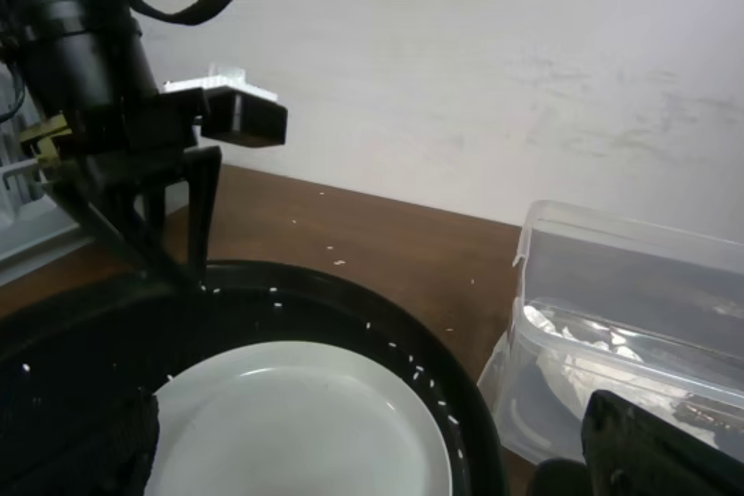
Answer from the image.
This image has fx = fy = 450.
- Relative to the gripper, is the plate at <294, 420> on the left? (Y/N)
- Y
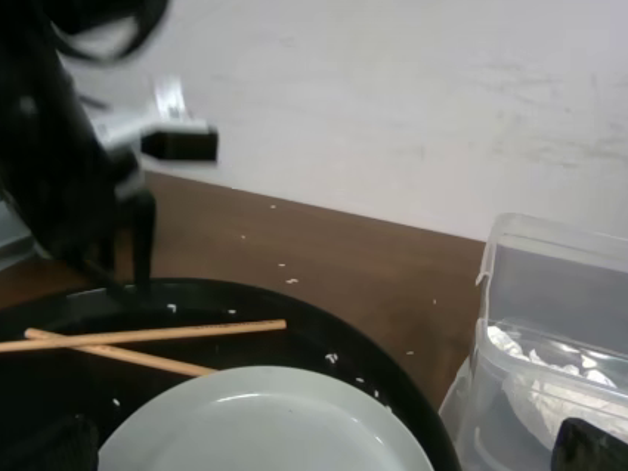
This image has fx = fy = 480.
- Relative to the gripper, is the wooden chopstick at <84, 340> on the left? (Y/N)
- Y
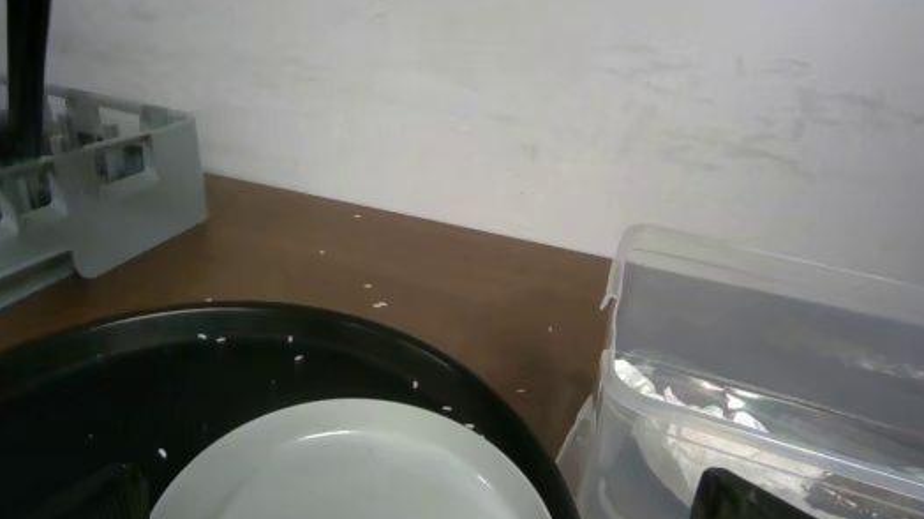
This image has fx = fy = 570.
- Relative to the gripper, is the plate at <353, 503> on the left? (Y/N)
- Y
